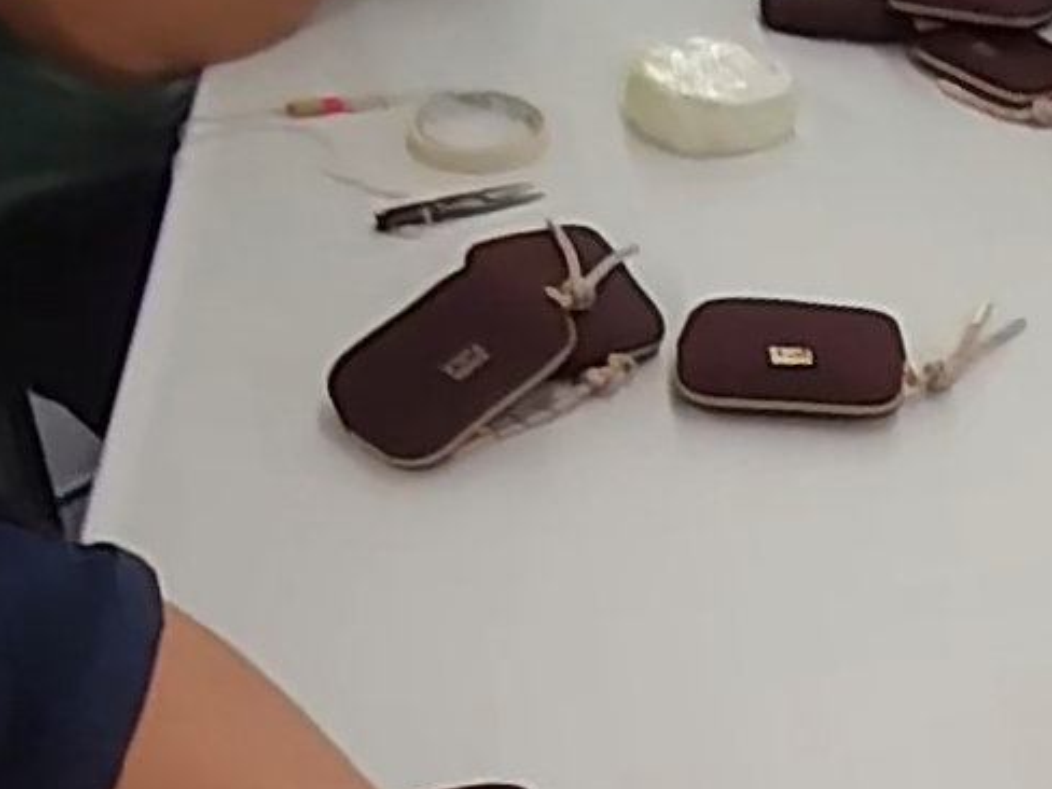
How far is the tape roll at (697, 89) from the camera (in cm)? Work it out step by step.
Edge pixels: (621, 99), (793, 99)
True size ≈ 11.3 cm
Apparent size = 793 − 621 = 172 px
Focal length ≈ 1490 px
Distance from the camera = focal length × true size ÷ apparent size = 1490 × 11.3 ÷ 172 = 97.9 cm
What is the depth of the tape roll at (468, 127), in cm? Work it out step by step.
Edge pixels: (406, 132), (547, 133)
True size ≈ 9.1 cm
Apparent size = √((547 − 406)² + (133 − 132)²) = 141 px
Distance from the camera = focal length × true size ÷ apparent size = 1490 × 9.1 ÷ 141 = 96.2 cm
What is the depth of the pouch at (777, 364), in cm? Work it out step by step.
Edge pixels: (674, 353), (909, 364)
True size ≈ 12.2 cm
Apparent size = √((909 − 674)² + (364 − 353)²) = 235 px
Distance from the camera = focal length × true size ÷ apparent size = 1490 × 12.2 ÷ 235 = 77.4 cm
